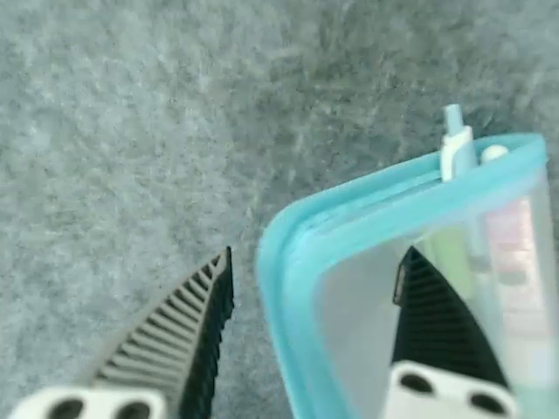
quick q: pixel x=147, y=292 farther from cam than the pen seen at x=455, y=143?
Yes
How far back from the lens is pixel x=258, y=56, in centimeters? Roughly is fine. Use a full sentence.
The depth of pixel x=258, y=56 is 15 centimeters.
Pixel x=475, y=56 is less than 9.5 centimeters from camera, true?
No
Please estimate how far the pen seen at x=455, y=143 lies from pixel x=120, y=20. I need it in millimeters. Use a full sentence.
A straight line from the pen seen at x=455, y=143 to pixel x=120, y=20 would be 130 millimeters long.
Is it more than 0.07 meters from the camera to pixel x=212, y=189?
Yes
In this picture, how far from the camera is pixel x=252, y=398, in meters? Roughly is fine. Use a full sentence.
The camera sees pixel x=252, y=398 at a depth of 0.20 meters.
